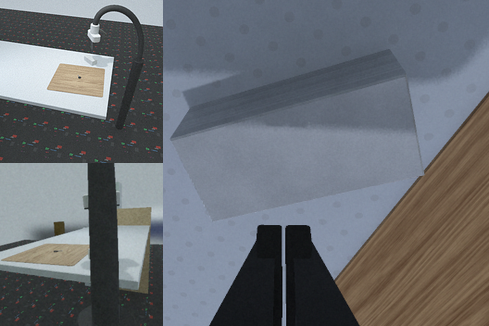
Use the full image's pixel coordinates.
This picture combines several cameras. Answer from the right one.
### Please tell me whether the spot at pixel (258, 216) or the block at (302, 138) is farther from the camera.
The spot at pixel (258, 216)

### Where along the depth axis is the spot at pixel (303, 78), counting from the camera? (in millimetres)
190 mm

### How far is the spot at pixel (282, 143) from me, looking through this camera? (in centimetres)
17.4 cm

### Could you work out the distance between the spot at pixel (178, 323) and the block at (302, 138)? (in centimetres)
21.3 cm

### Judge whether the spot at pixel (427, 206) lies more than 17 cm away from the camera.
Yep

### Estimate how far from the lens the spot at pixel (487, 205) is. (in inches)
9.5 in

